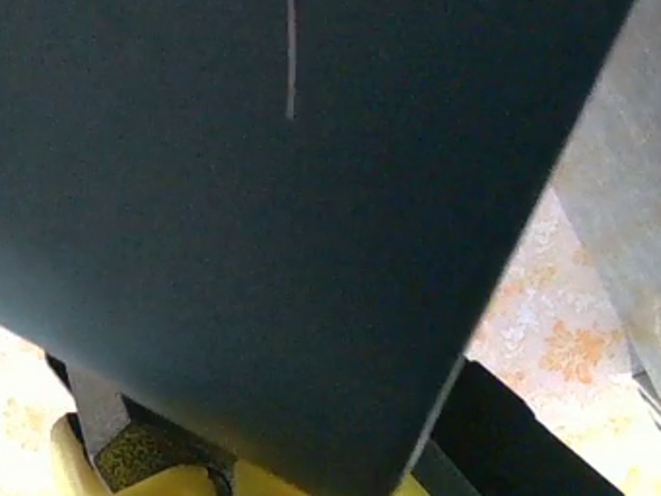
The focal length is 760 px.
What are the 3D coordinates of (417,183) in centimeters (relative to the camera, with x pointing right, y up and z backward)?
(0.7, 0.5, -6.3)

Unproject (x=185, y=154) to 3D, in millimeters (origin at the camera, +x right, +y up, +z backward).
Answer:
(-13, 8, -67)

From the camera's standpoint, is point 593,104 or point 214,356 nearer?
point 214,356

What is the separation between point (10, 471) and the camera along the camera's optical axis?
0.74 meters

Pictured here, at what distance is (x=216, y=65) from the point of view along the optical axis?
0.215 ft

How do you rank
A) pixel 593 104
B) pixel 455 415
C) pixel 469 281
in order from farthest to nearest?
1. pixel 593 104
2. pixel 455 415
3. pixel 469 281

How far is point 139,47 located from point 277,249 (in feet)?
0.07

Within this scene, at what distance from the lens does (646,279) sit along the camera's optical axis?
1.388 ft

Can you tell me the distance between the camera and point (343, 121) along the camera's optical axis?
0.06 metres

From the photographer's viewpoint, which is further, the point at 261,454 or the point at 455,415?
the point at 455,415

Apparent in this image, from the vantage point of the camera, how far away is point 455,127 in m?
0.06

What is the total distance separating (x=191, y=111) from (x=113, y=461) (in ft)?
0.19

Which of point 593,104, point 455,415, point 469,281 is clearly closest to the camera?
point 469,281

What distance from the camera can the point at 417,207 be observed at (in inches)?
2.49

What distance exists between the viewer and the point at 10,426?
28.61 inches

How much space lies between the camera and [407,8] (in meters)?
0.06

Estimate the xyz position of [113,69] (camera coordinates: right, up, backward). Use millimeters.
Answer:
(-20, 17, -68)

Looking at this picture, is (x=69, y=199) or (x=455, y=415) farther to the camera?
(x=455, y=415)

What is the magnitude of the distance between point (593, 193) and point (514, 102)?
40.1 centimetres

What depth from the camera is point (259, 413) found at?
0.07 metres

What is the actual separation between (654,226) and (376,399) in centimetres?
31.8
